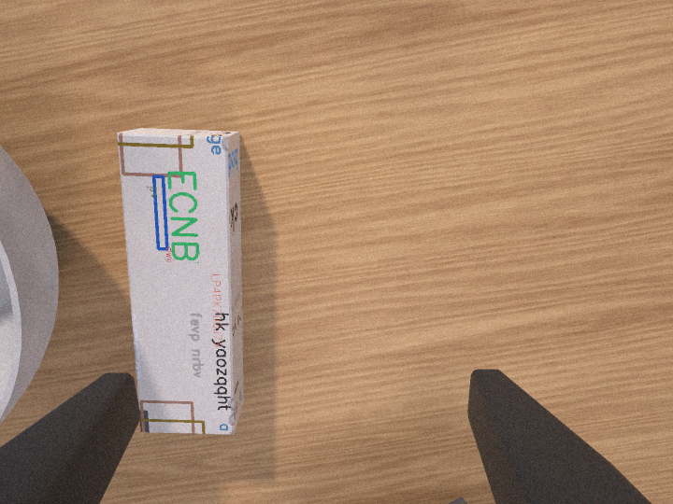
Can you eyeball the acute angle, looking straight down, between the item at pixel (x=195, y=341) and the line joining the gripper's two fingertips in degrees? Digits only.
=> 87
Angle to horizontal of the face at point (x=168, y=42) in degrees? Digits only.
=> 0
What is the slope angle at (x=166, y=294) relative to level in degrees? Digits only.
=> 0
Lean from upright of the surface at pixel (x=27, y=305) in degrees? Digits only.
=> 2
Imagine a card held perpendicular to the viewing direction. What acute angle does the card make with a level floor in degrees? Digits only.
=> 17
